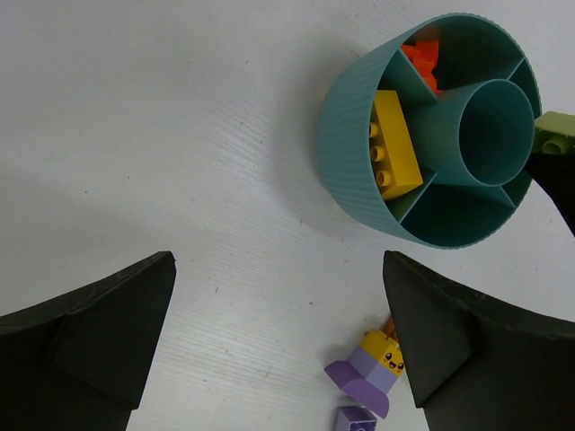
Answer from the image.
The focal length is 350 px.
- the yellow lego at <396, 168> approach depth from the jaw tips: 7.1 centimeters
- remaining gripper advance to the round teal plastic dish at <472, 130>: 12.5 centimeters
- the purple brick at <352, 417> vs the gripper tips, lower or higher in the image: Lower
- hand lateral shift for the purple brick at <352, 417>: 6.4 centimeters right
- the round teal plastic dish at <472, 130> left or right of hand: Right
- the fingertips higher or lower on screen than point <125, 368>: Higher
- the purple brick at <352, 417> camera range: 32.5 centimeters
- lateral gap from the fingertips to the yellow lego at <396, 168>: 6.8 centimeters right
